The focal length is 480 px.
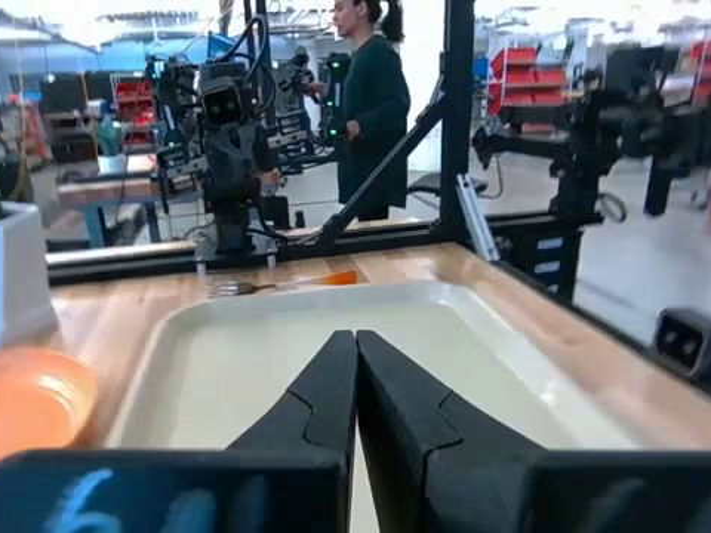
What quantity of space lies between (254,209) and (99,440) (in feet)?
1.495

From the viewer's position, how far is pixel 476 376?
440 mm

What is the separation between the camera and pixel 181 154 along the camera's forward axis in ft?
1.842

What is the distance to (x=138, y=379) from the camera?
1.282 feet

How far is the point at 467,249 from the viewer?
0.785 m

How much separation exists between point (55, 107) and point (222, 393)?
192.13 inches

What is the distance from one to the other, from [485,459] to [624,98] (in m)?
0.911

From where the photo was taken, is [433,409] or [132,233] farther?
[132,233]

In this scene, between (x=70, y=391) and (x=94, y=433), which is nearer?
(x=94, y=433)

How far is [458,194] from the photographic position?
2.602 feet

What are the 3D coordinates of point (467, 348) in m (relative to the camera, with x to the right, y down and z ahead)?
(0.109, 0.082, 0.486)

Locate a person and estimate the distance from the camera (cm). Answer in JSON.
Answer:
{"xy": [371, 104], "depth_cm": 182.4}

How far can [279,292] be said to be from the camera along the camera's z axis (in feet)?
1.913

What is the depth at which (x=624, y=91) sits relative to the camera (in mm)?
803

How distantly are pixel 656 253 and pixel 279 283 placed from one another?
334.4 centimetres

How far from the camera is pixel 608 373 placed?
0.441 meters

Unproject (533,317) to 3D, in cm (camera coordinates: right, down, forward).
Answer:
(19.6, 5.7, 54.8)

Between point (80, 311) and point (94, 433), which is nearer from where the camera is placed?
point (94, 433)
